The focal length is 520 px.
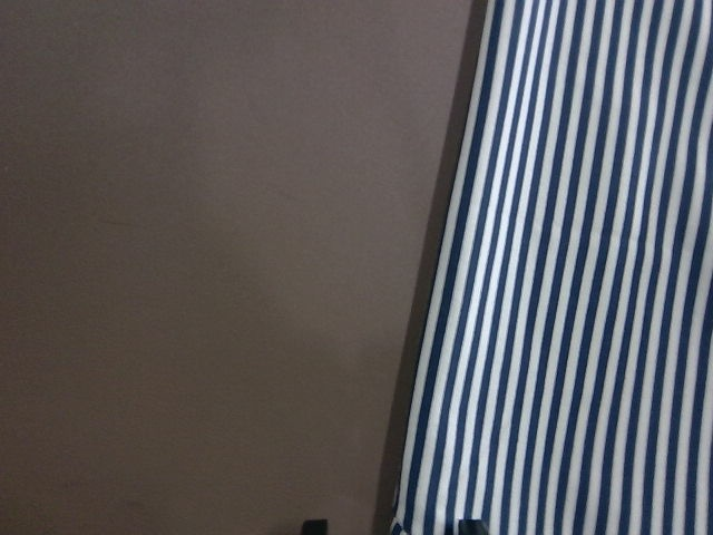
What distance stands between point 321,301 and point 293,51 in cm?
8.1

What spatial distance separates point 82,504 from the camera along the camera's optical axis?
16.1 cm

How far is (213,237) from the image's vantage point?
165 millimetres

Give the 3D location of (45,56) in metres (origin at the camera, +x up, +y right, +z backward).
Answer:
(0.068, -0.099, -0.164)

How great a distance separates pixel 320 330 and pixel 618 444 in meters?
0.103

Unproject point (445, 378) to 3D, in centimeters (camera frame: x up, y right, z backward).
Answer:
(-3.4, 2.8, -16.5)

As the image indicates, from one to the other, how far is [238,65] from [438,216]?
0.081 meters

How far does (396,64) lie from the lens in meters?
0.169

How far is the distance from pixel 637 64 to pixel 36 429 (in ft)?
0.744

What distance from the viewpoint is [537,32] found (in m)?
0.170

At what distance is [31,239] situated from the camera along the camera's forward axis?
0.533 ft

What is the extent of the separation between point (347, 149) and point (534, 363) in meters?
0.092

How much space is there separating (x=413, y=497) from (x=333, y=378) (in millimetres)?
44

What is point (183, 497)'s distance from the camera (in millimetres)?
163

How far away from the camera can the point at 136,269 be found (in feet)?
0.537

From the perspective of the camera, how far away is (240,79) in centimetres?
16.7

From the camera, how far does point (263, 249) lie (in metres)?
0.166

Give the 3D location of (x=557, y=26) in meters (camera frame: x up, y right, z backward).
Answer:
(0.081, 0.067, -0.172)
